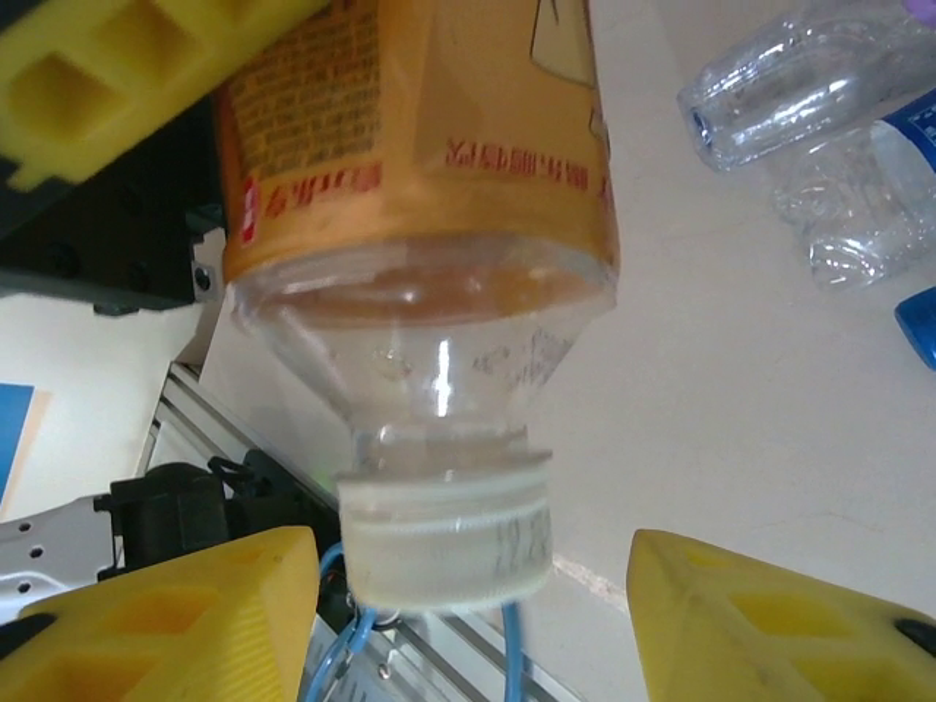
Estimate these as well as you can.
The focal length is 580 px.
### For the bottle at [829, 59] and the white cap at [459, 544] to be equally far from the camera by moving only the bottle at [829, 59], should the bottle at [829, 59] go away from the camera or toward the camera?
toward the camera

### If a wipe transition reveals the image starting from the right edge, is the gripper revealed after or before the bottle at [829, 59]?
after

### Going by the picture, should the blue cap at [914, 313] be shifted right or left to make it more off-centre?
right

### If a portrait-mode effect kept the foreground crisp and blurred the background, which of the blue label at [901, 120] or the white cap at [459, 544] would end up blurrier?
the blue label

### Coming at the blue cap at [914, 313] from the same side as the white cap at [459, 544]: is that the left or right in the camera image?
left

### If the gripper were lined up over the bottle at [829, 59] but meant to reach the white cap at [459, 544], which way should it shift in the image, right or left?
left

